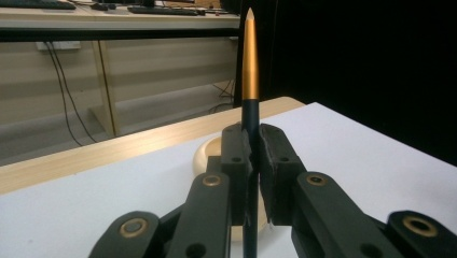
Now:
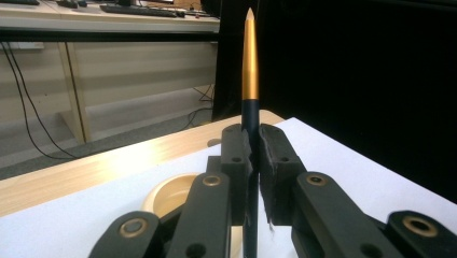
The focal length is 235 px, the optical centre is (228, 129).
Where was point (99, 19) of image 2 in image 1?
[128, 20]
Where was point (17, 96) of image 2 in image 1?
[59, 92]
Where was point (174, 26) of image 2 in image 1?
[195, 23]
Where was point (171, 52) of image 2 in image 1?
[193, 49]
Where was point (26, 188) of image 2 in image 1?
[88, 157]
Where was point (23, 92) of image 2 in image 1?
[64, 89]
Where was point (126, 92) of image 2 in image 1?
[152, 88]
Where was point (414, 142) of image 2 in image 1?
[439, 128]
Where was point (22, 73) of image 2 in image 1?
[63, 71]
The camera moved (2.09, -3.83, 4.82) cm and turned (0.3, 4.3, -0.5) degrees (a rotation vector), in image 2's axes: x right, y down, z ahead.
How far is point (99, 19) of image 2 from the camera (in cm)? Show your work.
In image 1: (128, 20)
Lens distortion: small
With the camera's turn undone = (128, 20) rotated by (-0.3, -4.3, 0.5) degrees = (108, 17)
Disparity in x = 108 − 99 = 9 px, too small to triangulate
Estimated depth ≈ 115.1 cm
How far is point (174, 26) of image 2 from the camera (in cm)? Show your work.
In image 1: (195, 23)
Lens distortion: small
With the camera's turn undone = (195, 23) rotated by (-0.3, -4.3, 0.5) degrees = (178, 23)
Disparity in x = 178 − 174 = 4 px, too small to triangulate
Estimated depth ≈ 143.6 cm
